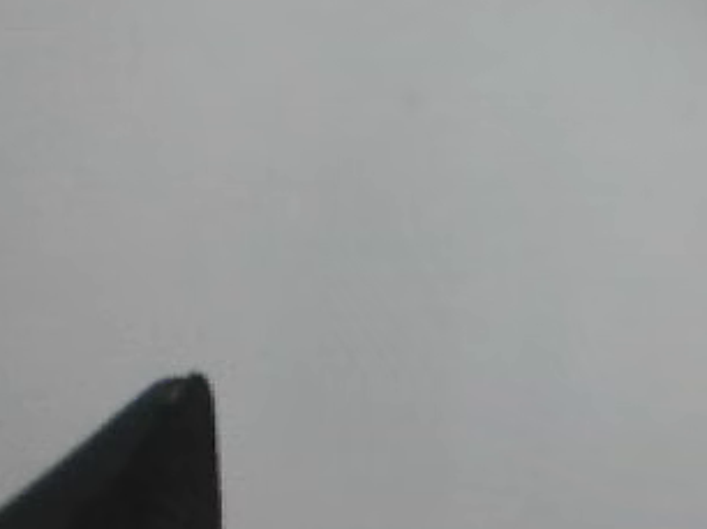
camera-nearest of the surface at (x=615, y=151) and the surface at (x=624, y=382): The surface at (x=624, y=382).
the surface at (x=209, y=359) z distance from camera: 415 mm.
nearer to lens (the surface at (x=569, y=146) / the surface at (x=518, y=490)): The surface at (x=518, y=490).
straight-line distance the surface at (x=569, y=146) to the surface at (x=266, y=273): 138 mm.
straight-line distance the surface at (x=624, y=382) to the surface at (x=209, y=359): 147 mm.
